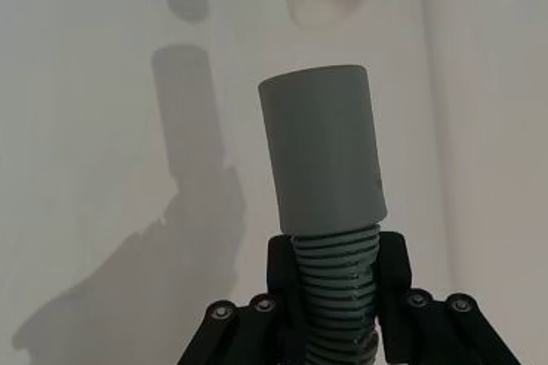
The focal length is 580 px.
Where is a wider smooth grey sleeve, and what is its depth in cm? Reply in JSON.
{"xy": [316, 110], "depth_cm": 15.9}
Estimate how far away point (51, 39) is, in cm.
16.1
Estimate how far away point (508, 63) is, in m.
0.448
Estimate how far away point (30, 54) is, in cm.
15.4
